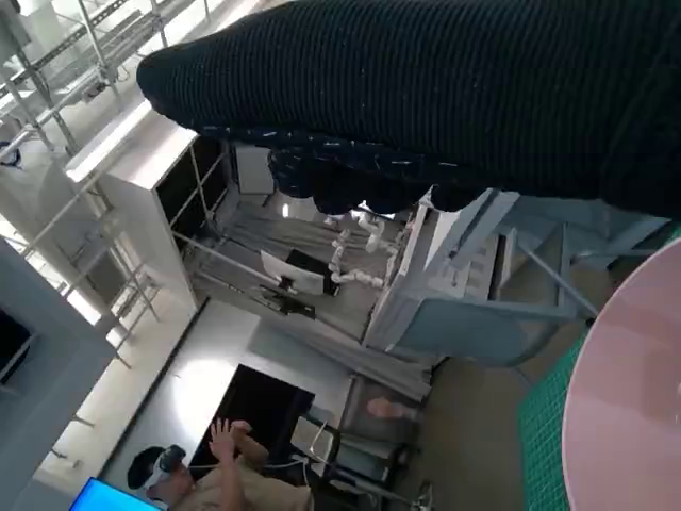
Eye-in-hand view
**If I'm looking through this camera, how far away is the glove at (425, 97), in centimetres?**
6.7 cm

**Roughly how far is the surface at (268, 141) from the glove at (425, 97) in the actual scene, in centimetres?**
3.1 cm

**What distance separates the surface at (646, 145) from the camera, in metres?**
0.057 m

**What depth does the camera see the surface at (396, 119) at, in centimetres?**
7.0 cm

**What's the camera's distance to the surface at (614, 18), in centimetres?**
5.6 cm

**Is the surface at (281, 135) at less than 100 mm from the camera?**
Yes

